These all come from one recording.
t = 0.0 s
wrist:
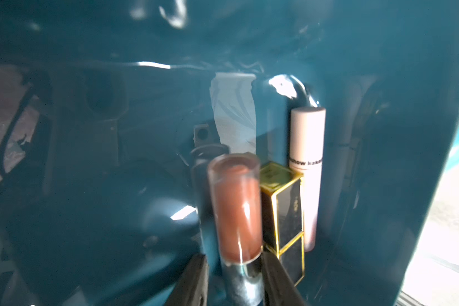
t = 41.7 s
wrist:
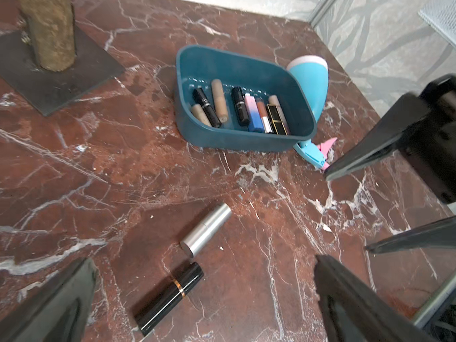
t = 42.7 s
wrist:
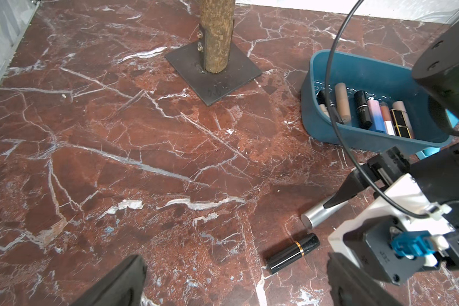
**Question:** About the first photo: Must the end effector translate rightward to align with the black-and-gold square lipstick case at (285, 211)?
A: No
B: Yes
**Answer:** B

